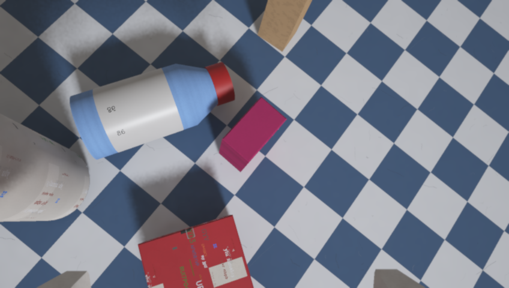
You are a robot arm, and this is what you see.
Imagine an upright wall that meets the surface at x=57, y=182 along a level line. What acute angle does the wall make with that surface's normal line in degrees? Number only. 90
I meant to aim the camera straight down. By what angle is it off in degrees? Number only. 14
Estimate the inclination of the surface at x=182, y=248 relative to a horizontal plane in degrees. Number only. 0
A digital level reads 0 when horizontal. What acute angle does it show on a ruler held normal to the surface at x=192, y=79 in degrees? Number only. 63
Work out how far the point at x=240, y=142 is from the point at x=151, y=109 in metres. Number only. 0.06
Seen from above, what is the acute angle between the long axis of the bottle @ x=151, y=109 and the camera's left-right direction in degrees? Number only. 22
